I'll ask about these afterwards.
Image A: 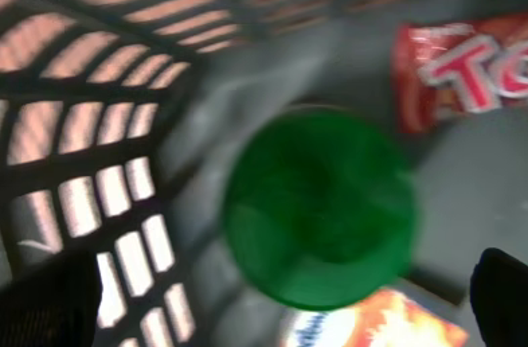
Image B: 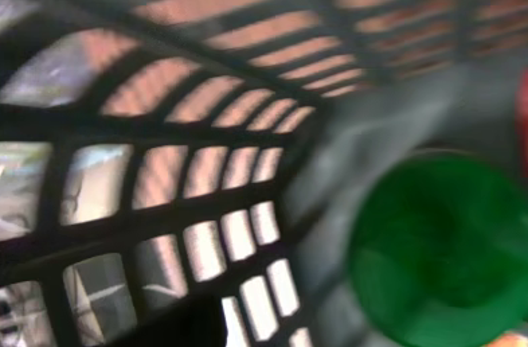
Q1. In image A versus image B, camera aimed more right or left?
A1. right

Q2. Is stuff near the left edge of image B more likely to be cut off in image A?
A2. yes

